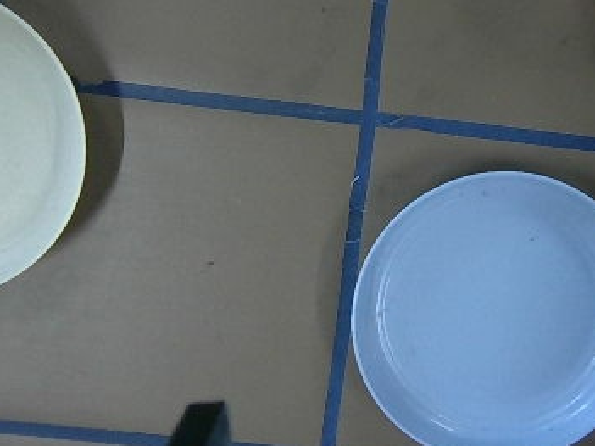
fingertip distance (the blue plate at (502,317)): 388 millimetres
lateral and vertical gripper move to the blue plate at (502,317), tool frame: right 52 millimetres, down 110 millimetres
